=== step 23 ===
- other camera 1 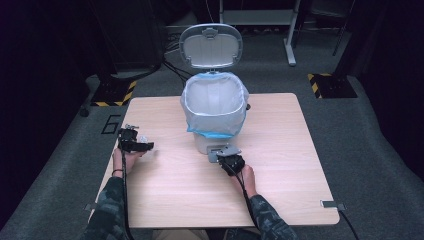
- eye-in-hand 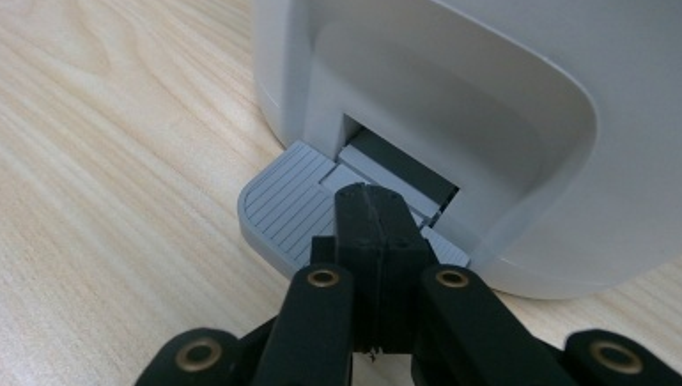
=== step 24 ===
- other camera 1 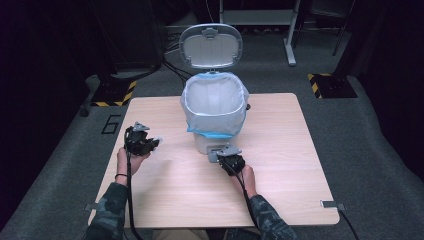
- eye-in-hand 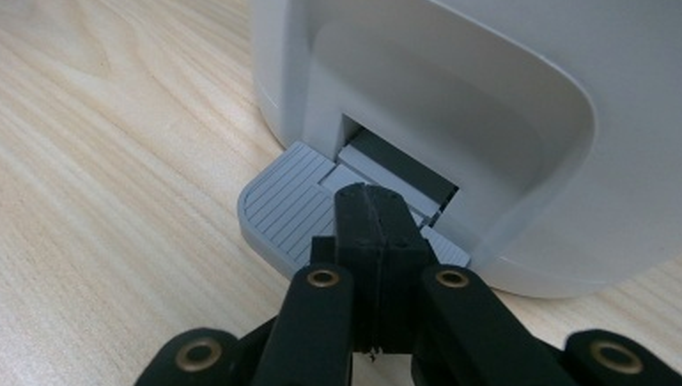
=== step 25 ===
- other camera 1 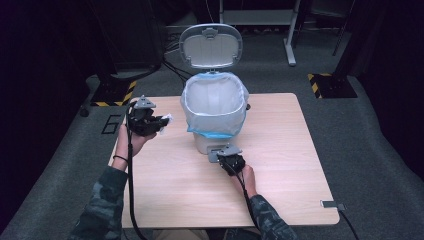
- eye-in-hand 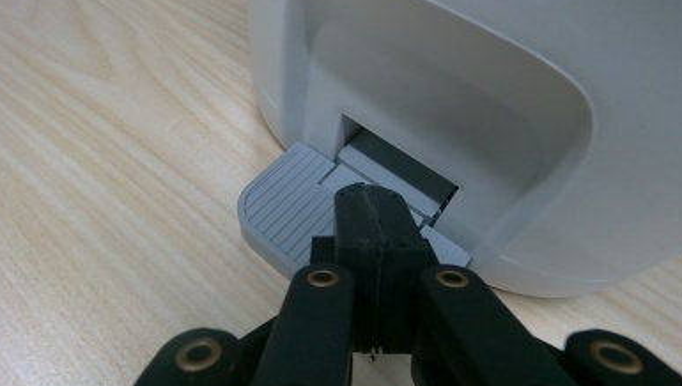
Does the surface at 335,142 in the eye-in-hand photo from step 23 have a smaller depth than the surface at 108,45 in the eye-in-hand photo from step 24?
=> yes
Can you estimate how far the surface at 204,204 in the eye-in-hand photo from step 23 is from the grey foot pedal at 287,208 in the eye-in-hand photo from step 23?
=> 3.1 cm
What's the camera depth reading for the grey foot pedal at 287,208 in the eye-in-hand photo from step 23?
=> 11.8 cm
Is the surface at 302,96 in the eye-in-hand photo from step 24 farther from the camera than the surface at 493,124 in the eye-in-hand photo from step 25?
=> yes
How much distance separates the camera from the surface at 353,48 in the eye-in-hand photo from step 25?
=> 9.3 cm
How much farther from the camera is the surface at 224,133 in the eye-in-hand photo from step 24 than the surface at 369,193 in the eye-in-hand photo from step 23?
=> 5.0 cm
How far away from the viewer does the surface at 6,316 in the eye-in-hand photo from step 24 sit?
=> 9.7 cm
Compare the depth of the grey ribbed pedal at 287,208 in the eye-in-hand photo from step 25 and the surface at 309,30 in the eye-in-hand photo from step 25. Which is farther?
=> the grey ribbed pedal at 287,208 in the eye-in-hand photo from step 25
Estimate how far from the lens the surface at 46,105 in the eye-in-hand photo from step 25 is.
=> 14.3 cm
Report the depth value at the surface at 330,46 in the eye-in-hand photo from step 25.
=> 9.7 cm
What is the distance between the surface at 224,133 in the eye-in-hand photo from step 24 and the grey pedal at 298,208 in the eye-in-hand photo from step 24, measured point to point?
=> 5.1 cm
